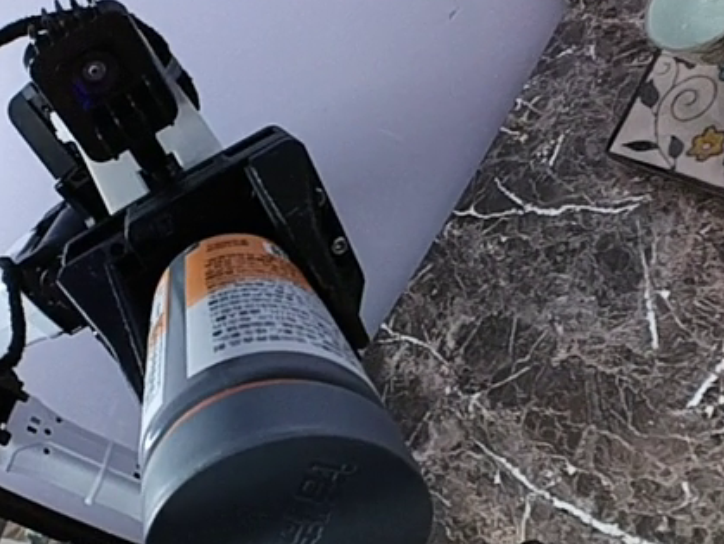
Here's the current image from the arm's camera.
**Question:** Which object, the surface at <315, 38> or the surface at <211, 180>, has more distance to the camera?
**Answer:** the surface at <315, 38>

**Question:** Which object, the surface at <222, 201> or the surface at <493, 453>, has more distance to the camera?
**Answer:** the surface at <493, 453>

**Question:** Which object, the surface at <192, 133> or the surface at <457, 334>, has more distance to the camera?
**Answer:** the surface at <457, 334>

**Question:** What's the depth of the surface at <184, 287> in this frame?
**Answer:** around 0.147 m

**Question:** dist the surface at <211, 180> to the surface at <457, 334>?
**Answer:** around 0.416 m

